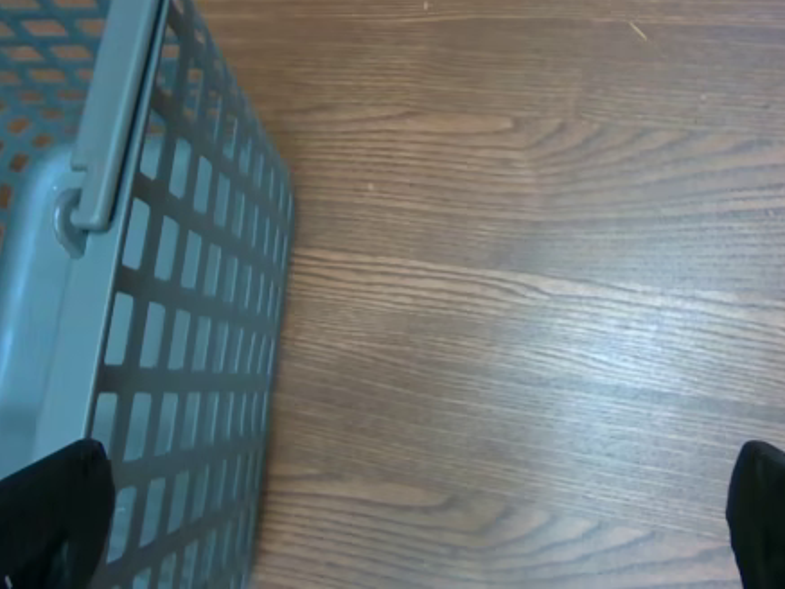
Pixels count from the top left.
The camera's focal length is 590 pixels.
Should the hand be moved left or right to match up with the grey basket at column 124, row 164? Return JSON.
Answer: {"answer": "left"}
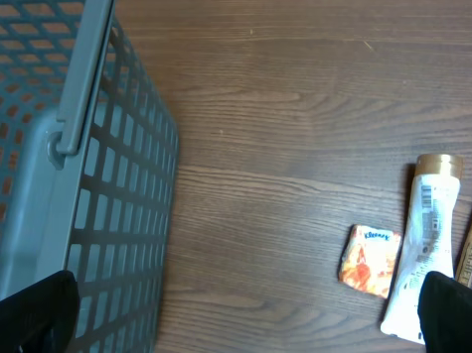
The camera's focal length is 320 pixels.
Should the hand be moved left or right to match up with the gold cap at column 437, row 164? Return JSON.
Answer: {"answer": "right"}
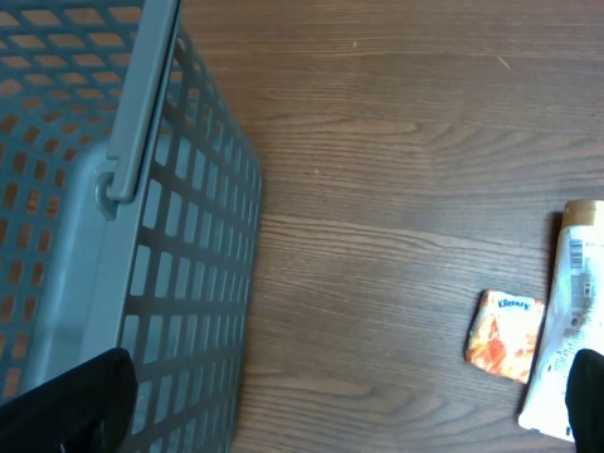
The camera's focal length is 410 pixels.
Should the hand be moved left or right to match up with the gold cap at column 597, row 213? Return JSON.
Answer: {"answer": "right"}
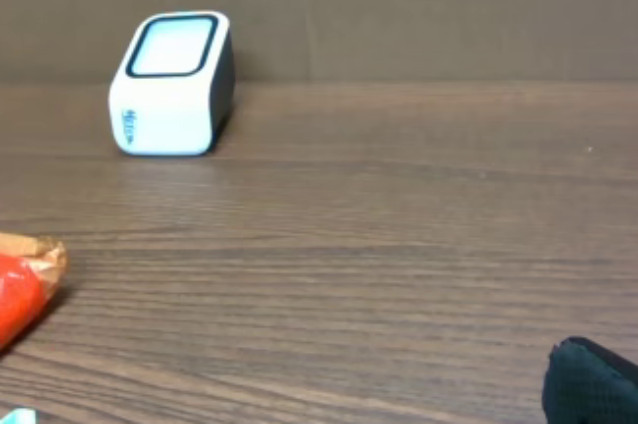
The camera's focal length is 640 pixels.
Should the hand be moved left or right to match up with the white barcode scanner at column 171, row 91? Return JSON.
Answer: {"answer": "left"}
